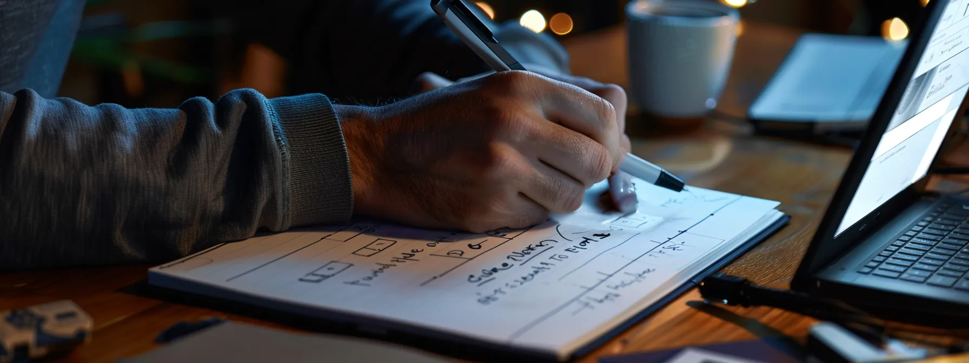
1. What's the 3D distance the ribbed cuff located at x=315, y=161 to the white paper page located at x=485, y=265? Use a full sentence.
Between the ribbed cuff located at x=315, y=161 and the white paper page located at x=485, y=265, the distance is 10.8 cm.
2. Estimate depth: the white paper page located at x=485, y=265. Use a full sentence.
From the lens, the white paper page located at x=485, y=265 is about 54.2 cm away.
3. Say whether the ribbed cuff is located less than 100 cm from the camera that shot this.
yes
4. So how far away from us is the point at x=105, y=260 in this picture? Use a full sentence.
The point at x=105, y=260 is at a depth of 56.0 cm.
